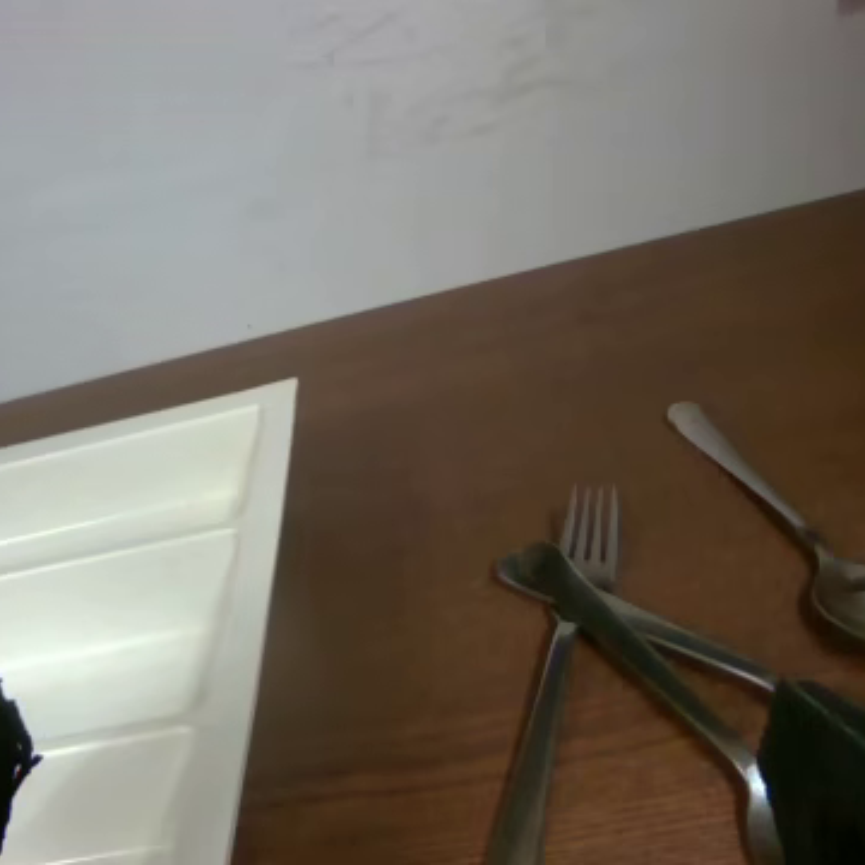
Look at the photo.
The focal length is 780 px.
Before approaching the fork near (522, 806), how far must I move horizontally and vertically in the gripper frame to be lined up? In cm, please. Go 4.4 cm right and 14.6 cm down.
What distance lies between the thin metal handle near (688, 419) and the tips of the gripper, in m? Around 0.344 m, I'd say.
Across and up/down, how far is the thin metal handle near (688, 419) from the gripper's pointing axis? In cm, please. Shift 15.3 cm right and 8.9 cm down.
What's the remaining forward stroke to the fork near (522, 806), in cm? Estimated 10.8 cm.
